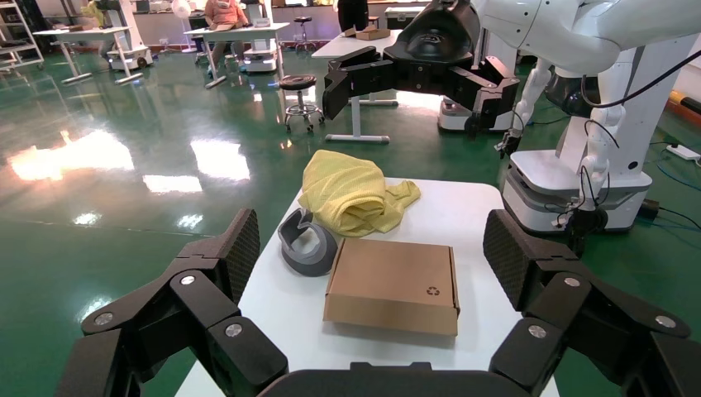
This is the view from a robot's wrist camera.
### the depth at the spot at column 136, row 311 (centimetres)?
9.5

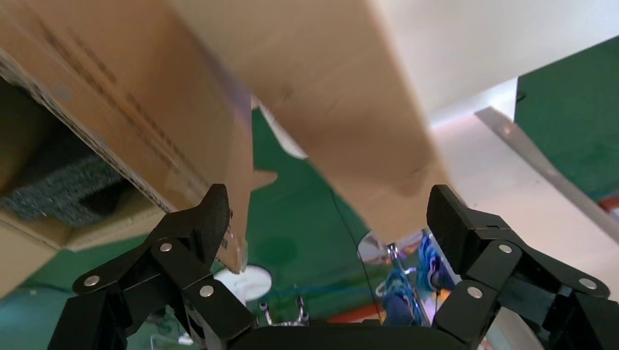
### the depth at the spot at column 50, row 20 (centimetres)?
14.8

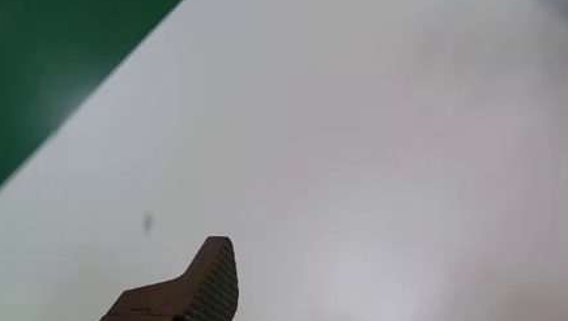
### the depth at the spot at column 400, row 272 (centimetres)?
41.1

